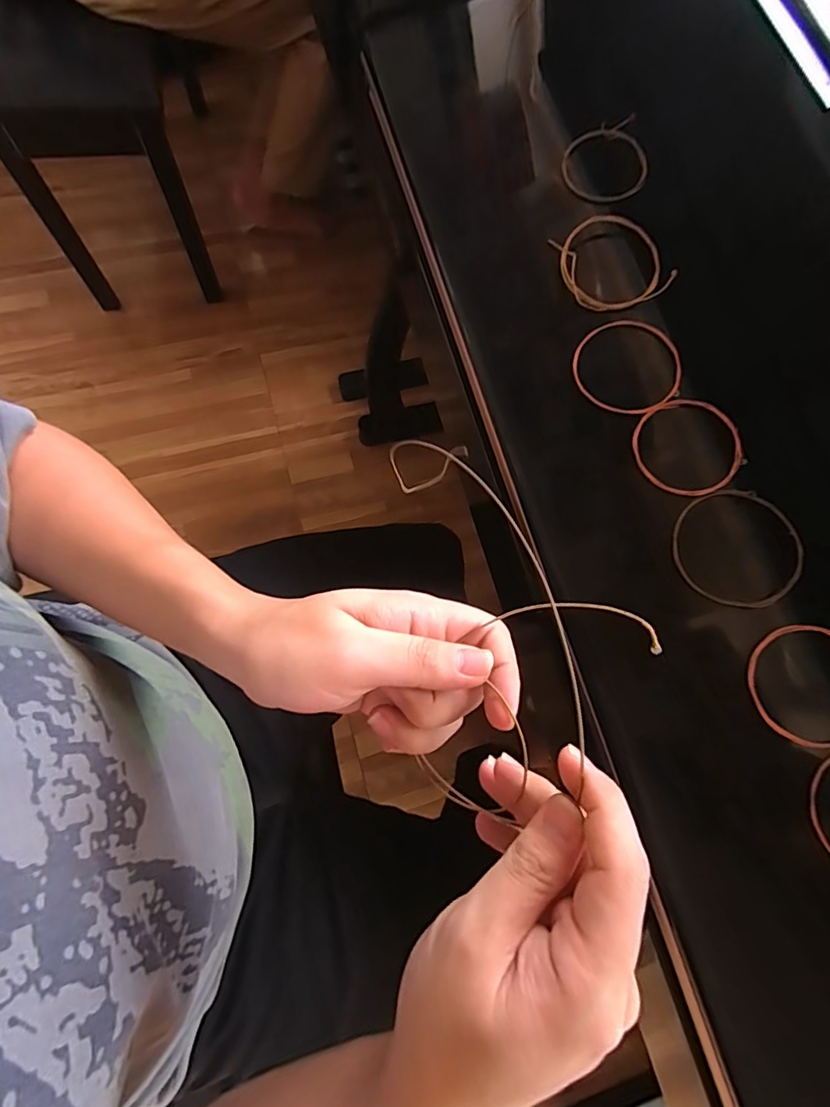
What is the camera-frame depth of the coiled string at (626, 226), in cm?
38.2
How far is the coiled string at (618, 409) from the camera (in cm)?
36.1
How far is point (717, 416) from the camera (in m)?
0.339
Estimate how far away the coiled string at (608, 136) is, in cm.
40.9
